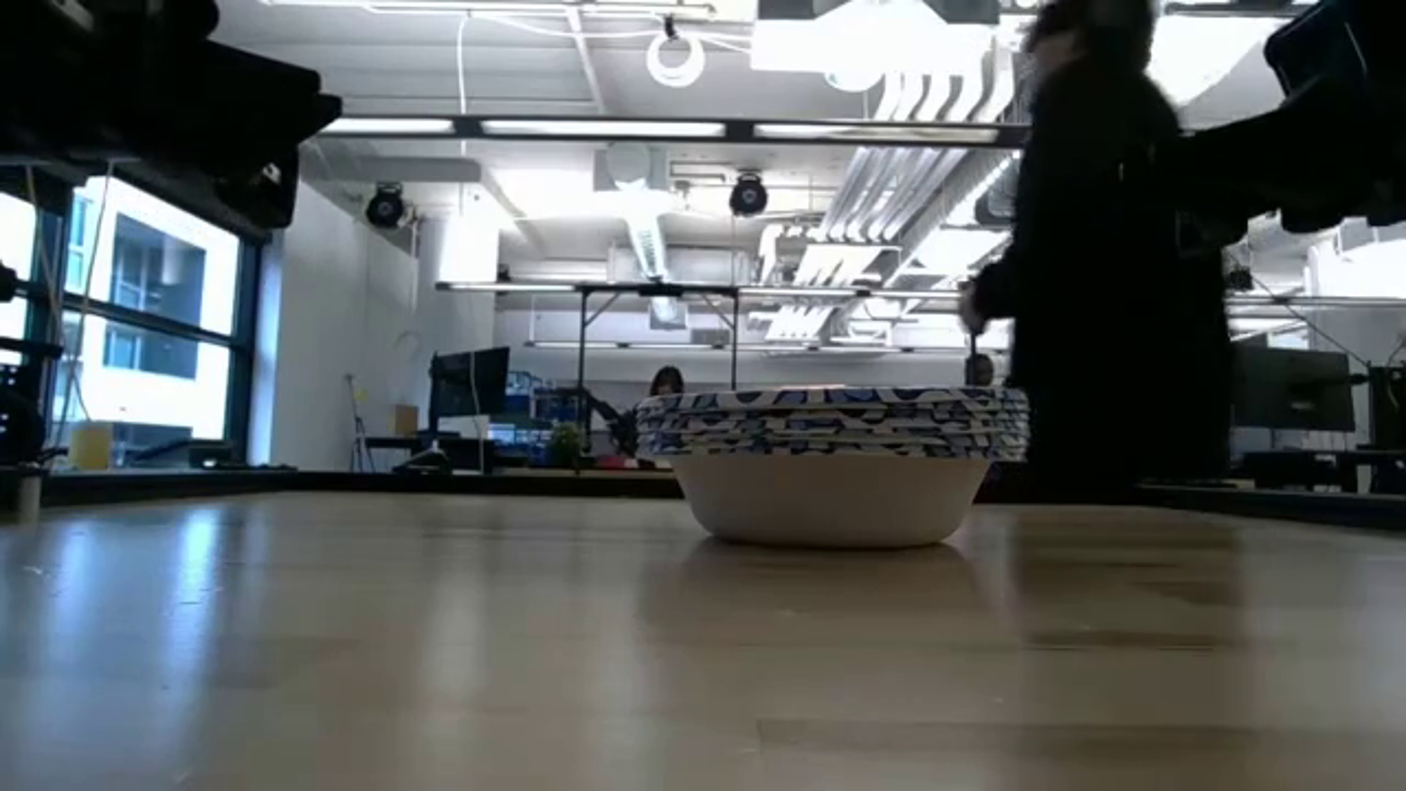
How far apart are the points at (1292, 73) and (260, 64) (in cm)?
53.8
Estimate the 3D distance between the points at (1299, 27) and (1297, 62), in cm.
1.8
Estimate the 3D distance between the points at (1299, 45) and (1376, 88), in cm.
5.1
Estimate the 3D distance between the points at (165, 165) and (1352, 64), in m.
0.612
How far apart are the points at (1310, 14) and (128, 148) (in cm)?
60.7
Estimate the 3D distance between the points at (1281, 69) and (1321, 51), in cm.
2.4
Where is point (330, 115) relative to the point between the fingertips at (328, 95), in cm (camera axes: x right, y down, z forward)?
-0.2, 0.8, 0.7
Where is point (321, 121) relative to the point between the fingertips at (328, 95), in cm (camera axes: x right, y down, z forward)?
-0.8, 1.0, 0.9
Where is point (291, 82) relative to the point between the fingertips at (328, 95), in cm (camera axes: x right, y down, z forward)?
-1.1, 0.0, -1.5
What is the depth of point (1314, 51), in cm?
37.0
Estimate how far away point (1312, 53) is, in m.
0.371
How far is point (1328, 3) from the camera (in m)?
0.352
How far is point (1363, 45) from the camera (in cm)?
34.7
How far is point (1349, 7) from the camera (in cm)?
34.7
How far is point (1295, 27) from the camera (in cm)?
37.9
